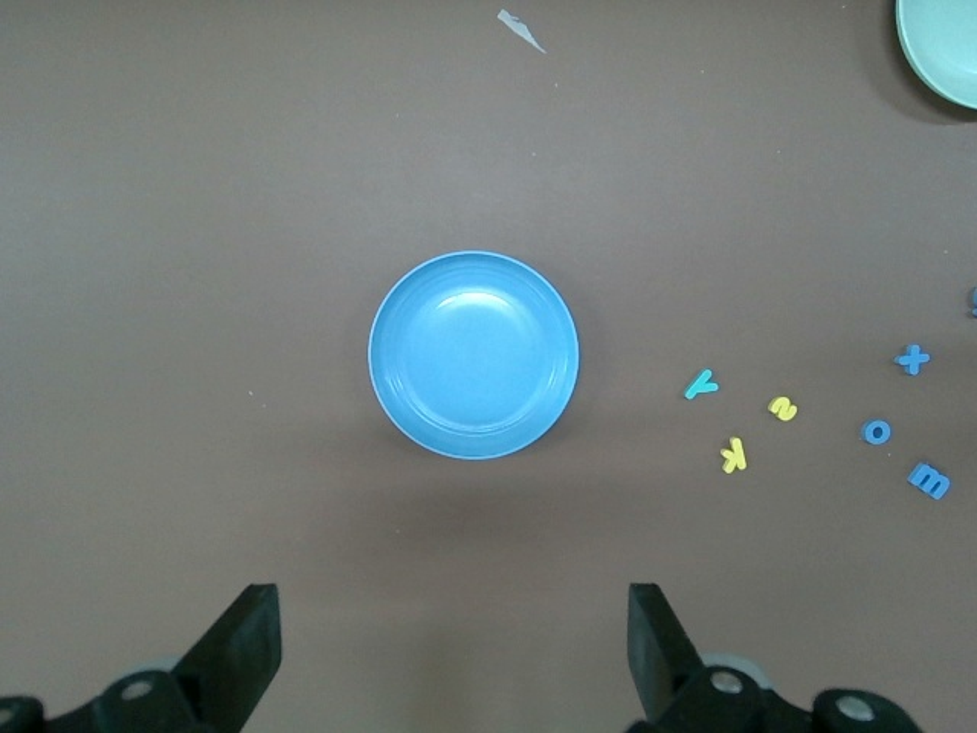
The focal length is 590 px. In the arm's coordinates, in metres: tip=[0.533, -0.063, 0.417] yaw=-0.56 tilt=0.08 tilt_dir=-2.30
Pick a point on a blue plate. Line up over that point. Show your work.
Blue plate: pixel (473, 336)
Going straight down, the gripper lands at: (488, 363)
Offset right in the picture ~ -0.014 m
Offset up in the picture ~ 0.026 m
Picture right, in the arm's axes = (cos(yaw), sin(yaw)) = (cos(-0.56), sin(-0.56)) = (0.847, -0.531)
Picture up, in the arm's axes = (-sin(yaw), cos(yaw)) = (0.531, 0.847)
Move = offset right * picture right + offset up * picture up = -0.014 * (0.847, -0.531) + 0.026 * (0.531, 0.847) = (0.002, 0.029) m
Target = tip + move = (0.533, -0.063) + (0.002, 0.029) = (0.535, -0.034) m
Distance to move = sqrt(0.002**2 + 0.029**2) = 0.029 m
Lined up already (within 0.02 m)? 0.029 >= 0.02, so no
